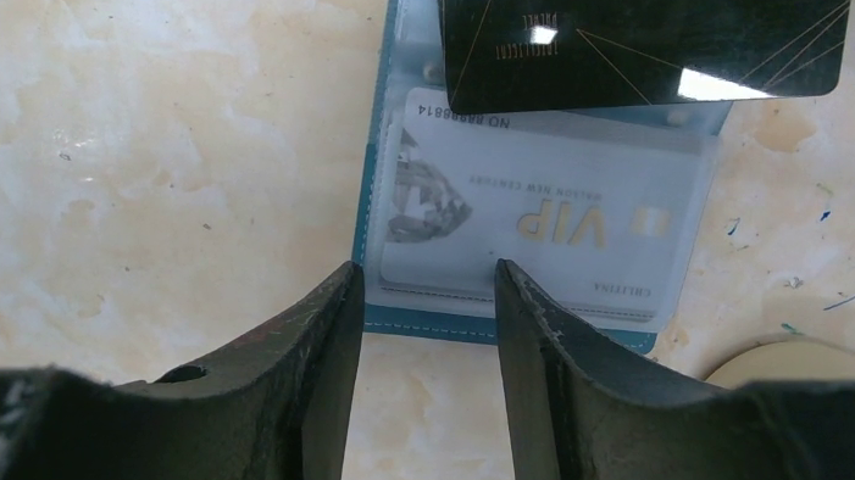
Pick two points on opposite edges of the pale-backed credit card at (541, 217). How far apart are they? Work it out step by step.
Real size ≈ 9.3 cm
Opposite edges: (382, 191), (691, 243)
Apparent size = sqrt((691 - 382)^2 + (243 - 191)^2) = 313 px
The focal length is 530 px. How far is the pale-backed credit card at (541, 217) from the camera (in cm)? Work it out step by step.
Depth = focal length * real size / apparent size = 530 * 9.3 / 313 = 15.7 cm
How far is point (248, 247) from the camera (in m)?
0.15
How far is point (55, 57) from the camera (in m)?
0.13
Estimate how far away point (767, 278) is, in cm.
18.3
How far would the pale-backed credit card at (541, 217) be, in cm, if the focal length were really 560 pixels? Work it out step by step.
Depth = focal length * real size / apparent size = 560 * 9.3 / 313 = 16.6 cm
